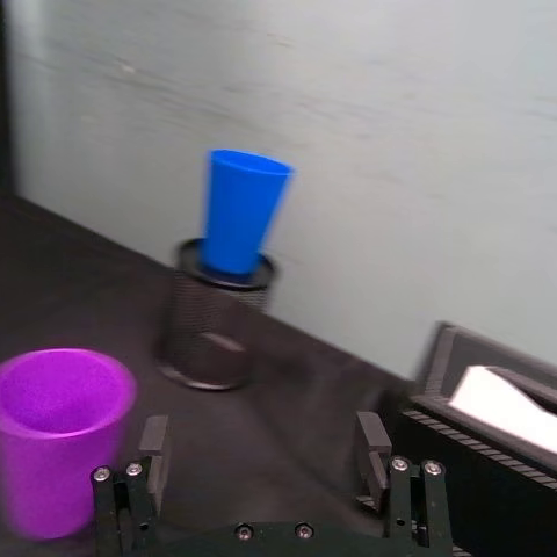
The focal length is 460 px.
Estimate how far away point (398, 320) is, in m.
0.74
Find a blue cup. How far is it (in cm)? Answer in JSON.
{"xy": [241, 216], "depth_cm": 32.2}
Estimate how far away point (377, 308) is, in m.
0.75
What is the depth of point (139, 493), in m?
0.13
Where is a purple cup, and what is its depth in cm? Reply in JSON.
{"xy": [58, 435], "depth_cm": 18.7}
